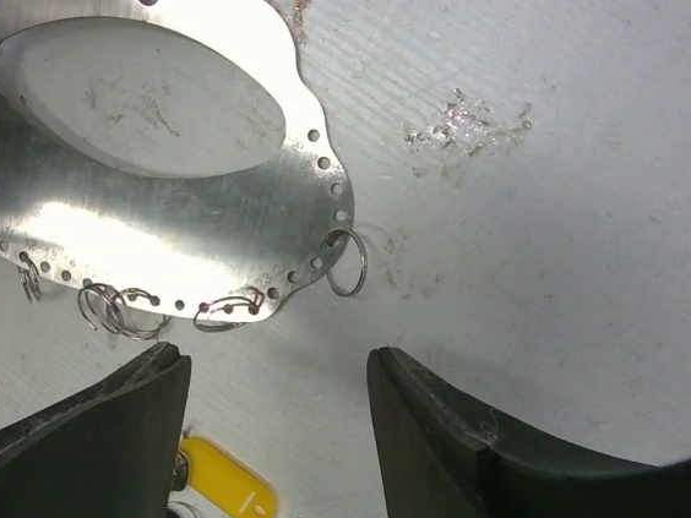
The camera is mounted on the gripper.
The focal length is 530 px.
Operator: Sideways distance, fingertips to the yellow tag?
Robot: 2.3 cm left
